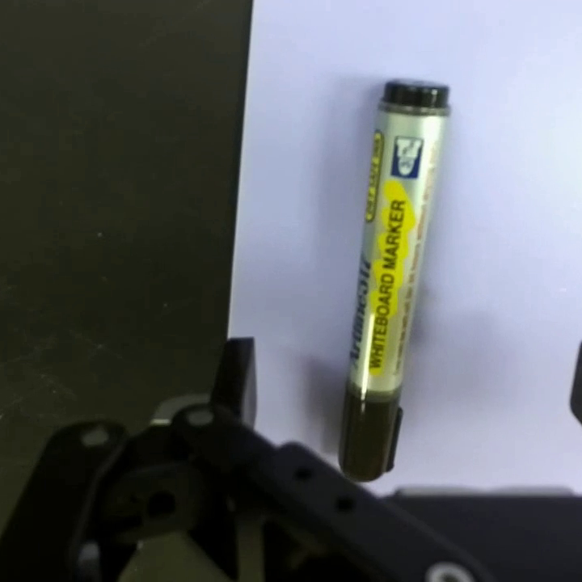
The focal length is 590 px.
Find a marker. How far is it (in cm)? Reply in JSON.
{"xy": [414, 103], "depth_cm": 15.1}
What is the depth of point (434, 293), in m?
0.191
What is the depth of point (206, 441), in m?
0.108
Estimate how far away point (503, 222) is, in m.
0.182
